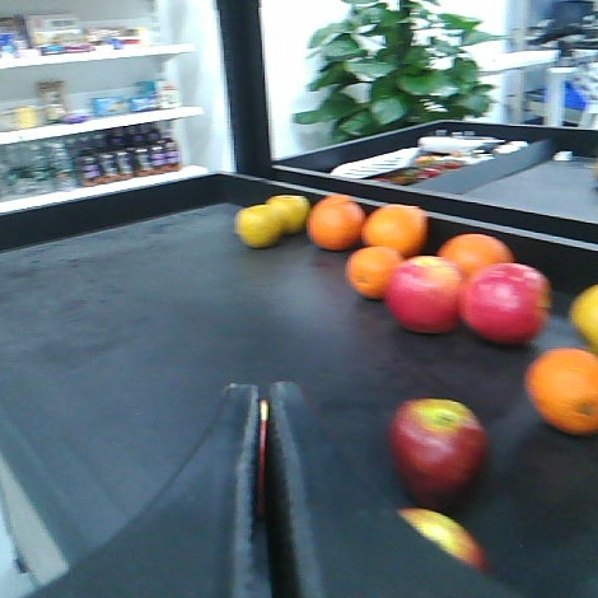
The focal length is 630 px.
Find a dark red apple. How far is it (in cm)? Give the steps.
Location: (438, 440)
Opposite edges: (392, 454), (486, 454)
Apparent size = 486 - 392 = 94 px
True size ≈ 6.7 cm
Distance from the camera = focal length × true size / apparent size = 630 × 6.7 / 94 = 44.9 cm
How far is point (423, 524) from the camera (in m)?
0.368
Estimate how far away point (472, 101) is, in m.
2.690
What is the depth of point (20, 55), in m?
2.696
